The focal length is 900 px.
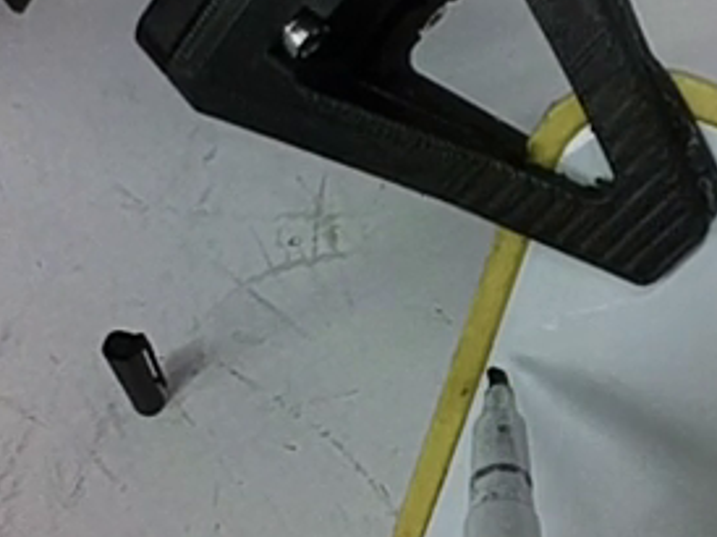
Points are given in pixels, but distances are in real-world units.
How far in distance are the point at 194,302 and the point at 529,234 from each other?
8.60 inches

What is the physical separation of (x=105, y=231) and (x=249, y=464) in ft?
0.378

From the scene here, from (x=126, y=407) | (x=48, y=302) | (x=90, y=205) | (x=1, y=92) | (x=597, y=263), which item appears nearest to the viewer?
(x=597, y=263)

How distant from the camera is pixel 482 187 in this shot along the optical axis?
130 mm

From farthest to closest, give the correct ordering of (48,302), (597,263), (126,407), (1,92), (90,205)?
(1,92) → (90,205) → (48,302) → (126,407) → (597,263)

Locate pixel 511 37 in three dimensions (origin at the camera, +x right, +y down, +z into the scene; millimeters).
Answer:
(71, -109, 412)

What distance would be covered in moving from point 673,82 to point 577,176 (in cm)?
2.1

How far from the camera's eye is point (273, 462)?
0.295 meters

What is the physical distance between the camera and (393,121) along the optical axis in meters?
0.130

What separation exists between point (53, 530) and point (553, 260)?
21.3 centimetres

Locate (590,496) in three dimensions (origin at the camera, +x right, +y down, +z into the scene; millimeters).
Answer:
(39, 39, 148)

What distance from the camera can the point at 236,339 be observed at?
12.68 inches

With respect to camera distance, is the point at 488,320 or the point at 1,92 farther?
the point at 1,92

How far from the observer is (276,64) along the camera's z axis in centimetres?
12.8

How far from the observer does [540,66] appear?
0.402 metres

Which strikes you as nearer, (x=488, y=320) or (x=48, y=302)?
(x=488, y=320)

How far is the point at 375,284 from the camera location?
33.5 centimetres

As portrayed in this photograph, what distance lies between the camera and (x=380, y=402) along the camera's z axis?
307 mm

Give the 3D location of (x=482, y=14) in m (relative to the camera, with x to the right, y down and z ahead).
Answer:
(0.059, -0.123, 0.422)

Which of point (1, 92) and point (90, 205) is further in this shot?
point (1, 92)

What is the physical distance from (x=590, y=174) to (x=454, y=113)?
2.7 centimetres

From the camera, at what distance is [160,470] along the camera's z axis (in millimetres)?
294

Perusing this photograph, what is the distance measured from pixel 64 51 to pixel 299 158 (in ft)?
0.453
